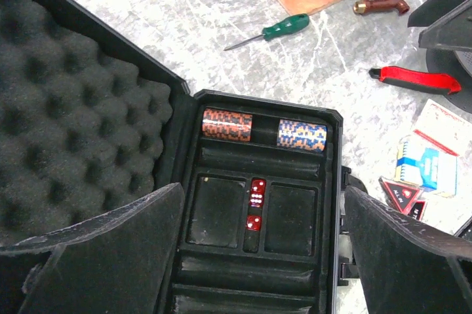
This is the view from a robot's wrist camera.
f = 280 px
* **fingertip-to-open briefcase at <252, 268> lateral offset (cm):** 2 left
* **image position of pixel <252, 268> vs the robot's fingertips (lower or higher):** lower
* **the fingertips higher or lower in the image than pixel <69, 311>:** higher
